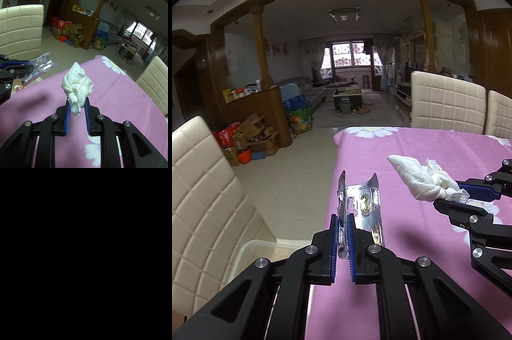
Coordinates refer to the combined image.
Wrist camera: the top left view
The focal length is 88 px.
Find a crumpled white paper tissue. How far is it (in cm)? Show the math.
Position in the image: (77, 82)
Opposite edges: (62, 81), (88, 95)
Size in pixels = sqrt((88 - 62)^2 + (95 - 81)^2) = 30 px
True size ≈ 3.9 cm
Depth = focal length * true size / size in pixels = 88 * 3.9 / 30 = 11.4 cm
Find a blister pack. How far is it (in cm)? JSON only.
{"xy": [43, 65], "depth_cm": 15.4}
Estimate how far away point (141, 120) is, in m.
0.241
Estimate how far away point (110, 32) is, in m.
3.444
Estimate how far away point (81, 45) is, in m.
2.172
